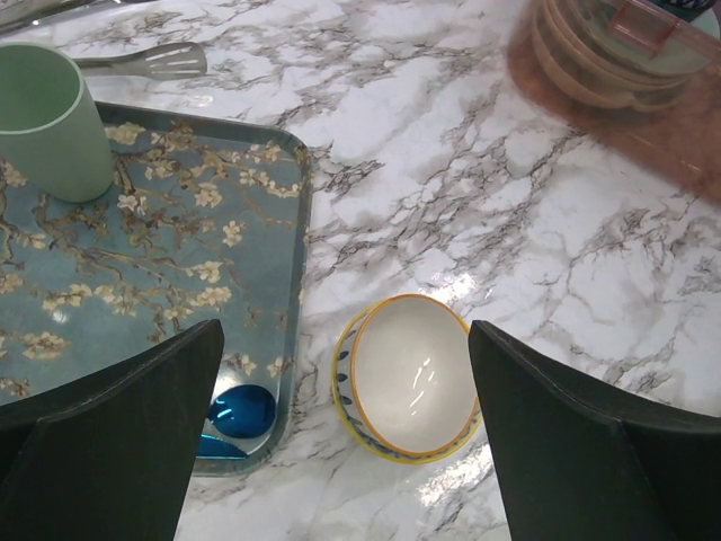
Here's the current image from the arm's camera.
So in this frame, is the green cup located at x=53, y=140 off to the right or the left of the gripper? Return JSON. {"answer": "left"}
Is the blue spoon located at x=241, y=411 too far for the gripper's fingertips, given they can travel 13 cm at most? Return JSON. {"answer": true}
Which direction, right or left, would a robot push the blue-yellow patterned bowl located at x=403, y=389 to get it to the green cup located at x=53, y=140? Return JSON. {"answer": "left"}
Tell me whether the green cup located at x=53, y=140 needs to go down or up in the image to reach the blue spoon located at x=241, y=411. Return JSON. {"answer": "down"}
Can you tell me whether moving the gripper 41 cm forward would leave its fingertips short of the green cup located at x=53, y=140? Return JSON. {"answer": false}
